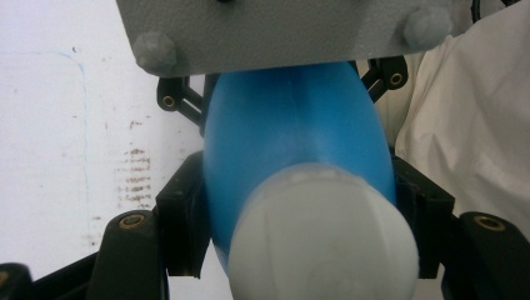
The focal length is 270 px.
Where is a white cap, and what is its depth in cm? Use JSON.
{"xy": [323, 246], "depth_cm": 5.1}
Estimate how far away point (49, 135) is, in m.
0.323
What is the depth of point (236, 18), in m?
0.063
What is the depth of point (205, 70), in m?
0.071
